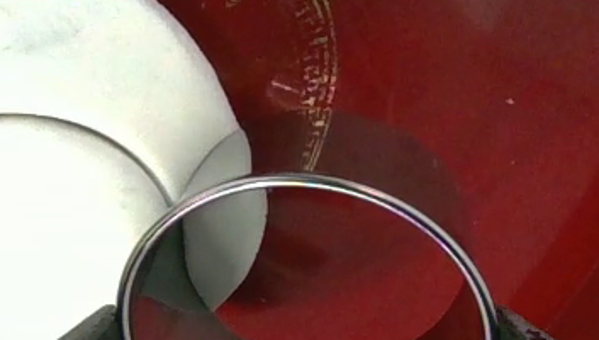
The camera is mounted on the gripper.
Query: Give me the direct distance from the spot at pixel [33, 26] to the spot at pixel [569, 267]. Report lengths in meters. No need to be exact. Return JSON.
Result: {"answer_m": 0.16}
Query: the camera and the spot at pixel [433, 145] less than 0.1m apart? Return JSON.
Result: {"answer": false}
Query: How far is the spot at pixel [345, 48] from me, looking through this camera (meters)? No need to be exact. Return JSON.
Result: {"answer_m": 0.16}
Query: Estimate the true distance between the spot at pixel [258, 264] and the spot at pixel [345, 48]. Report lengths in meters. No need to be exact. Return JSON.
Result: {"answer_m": 0.06}
